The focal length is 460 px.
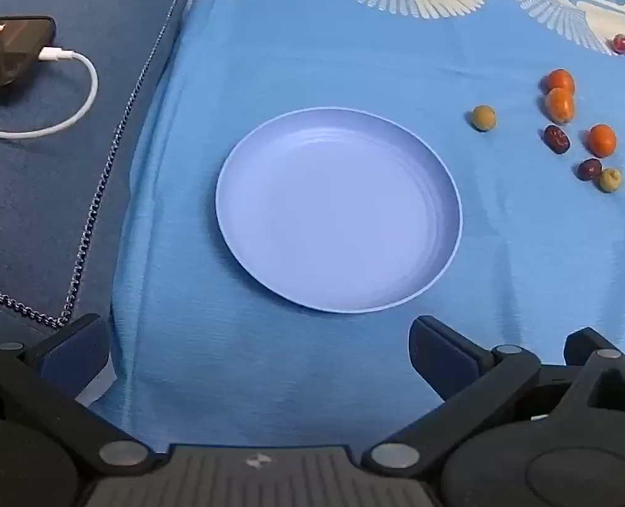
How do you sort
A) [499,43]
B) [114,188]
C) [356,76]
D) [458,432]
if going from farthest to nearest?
[499,43] → [356,76] → [114,188] → [458,432]

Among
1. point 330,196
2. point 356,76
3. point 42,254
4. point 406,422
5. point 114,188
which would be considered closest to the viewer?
point 42,254

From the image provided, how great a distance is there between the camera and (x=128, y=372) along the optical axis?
293 millimetres

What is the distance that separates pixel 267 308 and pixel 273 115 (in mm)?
201

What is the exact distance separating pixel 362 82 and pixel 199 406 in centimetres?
36.2

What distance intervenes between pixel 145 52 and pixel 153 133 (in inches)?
3.44

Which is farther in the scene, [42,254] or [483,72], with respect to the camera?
[483,72]

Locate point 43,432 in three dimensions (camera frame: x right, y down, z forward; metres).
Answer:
(-0.043, 0.031, 0.063)

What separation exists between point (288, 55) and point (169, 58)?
13.5 centimetres

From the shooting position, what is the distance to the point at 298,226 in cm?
37.4

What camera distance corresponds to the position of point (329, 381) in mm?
320

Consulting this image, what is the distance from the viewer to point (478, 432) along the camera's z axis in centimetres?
7.3

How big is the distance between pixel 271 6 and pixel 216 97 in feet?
0.621

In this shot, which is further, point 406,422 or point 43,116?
point 406,422

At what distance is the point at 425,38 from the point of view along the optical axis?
1.701ft

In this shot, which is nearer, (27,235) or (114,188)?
(27,235)

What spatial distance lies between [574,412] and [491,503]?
0.029 m

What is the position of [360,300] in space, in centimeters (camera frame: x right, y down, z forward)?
(3.6, 3.5, 34.4)

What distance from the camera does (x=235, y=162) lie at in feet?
1.241

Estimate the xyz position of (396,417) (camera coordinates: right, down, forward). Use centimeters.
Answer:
(6.1, 11.7, 31.2)

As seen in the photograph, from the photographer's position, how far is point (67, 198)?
0.281 metres

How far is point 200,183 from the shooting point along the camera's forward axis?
0.385 m

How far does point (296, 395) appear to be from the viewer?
1.028 feet
